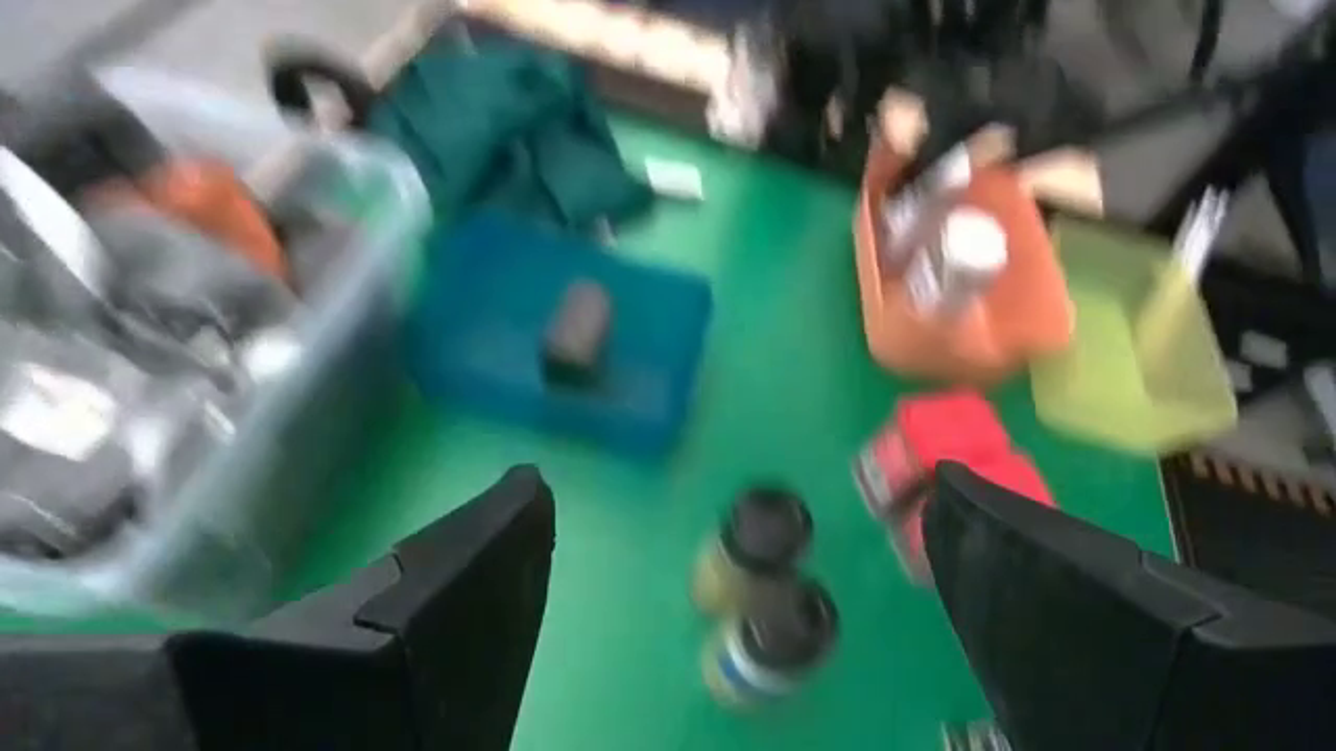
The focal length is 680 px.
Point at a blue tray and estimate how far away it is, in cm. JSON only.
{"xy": [504, 268], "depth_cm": 49.8}
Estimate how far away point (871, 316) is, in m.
0.533
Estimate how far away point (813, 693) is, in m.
0.396
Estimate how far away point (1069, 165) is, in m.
0.761
